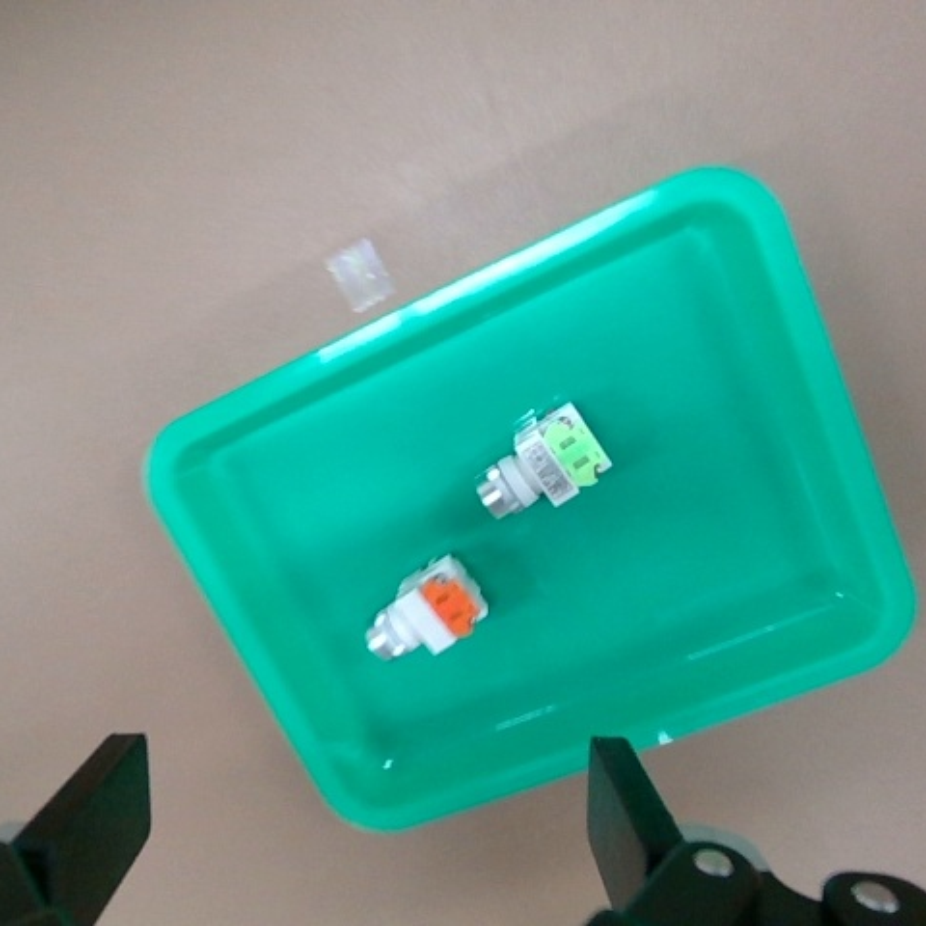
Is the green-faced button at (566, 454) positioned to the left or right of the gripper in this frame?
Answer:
Pretty sure it's right.
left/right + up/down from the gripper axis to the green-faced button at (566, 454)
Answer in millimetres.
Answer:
Shift 80 millimetres right and 53 millimetres up.
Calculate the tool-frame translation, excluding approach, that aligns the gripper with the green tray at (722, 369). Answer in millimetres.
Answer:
Move 161 millimetres right and 94 millimetres up.
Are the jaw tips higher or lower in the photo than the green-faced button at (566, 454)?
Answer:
The jaw tips are lower in the photo.
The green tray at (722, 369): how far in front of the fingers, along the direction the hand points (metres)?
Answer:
The green tray at (722, 369): 0.216 metres.
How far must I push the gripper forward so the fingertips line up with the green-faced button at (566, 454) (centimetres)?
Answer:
The green-faced button at (566, 454) is 19.9 centimetres ahead.
